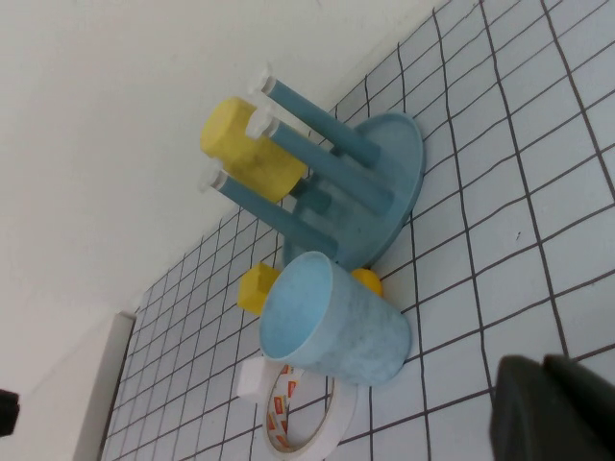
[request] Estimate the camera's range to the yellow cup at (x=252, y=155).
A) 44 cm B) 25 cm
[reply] A) 44 cm
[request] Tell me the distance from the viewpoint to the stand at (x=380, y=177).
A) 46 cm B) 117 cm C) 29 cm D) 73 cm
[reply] A) 46 cm
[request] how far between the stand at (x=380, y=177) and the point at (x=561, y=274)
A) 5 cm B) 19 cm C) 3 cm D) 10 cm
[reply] B) 19 cm
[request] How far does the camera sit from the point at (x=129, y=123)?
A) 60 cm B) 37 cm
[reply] A) 60 cm
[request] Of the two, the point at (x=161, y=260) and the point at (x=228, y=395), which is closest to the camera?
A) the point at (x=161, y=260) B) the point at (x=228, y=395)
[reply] B) the point at (x=228, y=395)
